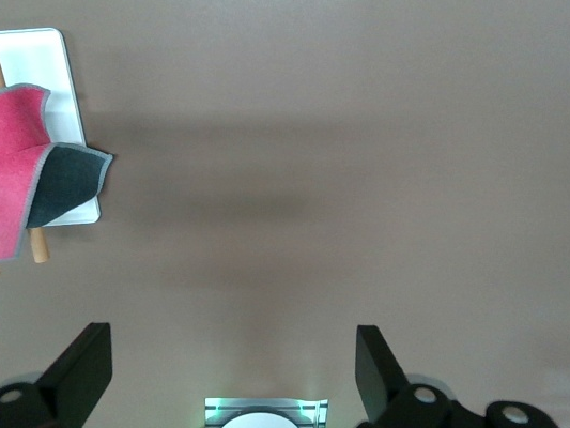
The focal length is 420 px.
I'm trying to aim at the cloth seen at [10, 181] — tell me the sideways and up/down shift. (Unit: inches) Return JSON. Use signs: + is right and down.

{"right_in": -9.1, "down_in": -1.5}

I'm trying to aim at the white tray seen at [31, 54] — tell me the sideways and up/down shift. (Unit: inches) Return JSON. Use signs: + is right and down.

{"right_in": -10.1, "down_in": -6.9}

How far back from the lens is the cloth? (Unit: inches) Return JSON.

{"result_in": 15.4}

